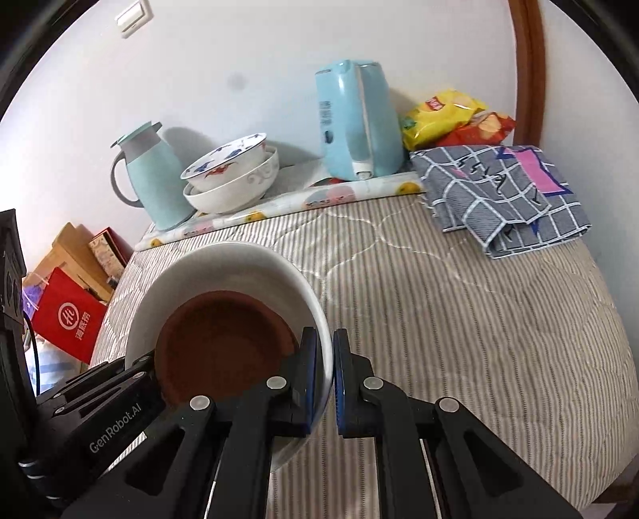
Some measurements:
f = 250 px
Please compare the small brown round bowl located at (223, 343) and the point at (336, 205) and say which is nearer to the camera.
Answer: small brown round bowl located at (223, 343)
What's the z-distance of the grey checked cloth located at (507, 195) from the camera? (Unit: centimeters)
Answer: 26
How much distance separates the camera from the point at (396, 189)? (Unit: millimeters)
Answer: 340
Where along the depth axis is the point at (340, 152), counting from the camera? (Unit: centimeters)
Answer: 35
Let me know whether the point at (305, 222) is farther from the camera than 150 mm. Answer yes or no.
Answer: Yes
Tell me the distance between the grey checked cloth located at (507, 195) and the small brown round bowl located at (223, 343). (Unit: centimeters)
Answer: 37
